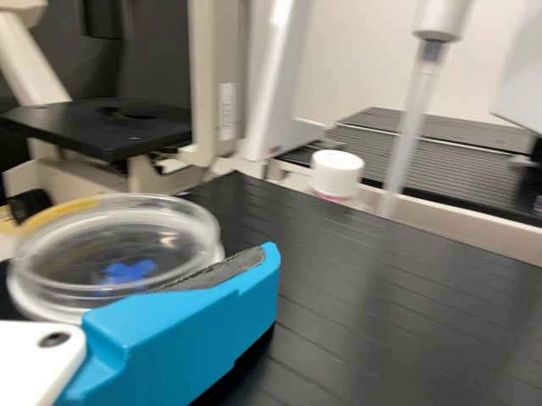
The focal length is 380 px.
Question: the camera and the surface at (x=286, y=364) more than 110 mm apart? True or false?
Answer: true

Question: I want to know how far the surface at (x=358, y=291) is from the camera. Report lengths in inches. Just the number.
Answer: 8

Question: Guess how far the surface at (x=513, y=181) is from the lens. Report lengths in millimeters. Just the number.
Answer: 381

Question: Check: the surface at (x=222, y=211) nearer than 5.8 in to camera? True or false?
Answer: false

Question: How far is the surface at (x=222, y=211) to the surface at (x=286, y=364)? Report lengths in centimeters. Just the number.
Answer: 14

